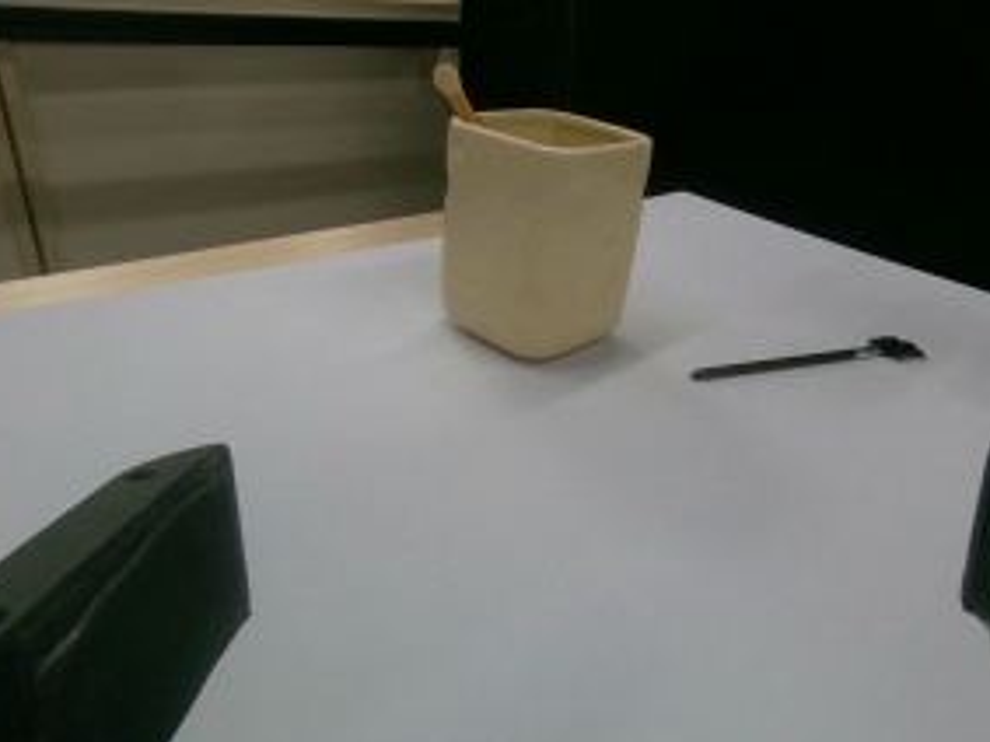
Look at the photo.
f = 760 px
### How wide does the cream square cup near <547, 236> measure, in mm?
Best guess: 96 millimetres.

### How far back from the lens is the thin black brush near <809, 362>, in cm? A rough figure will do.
I'd say 43 centimetres.

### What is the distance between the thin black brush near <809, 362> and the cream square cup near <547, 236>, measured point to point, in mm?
~177 millimetres

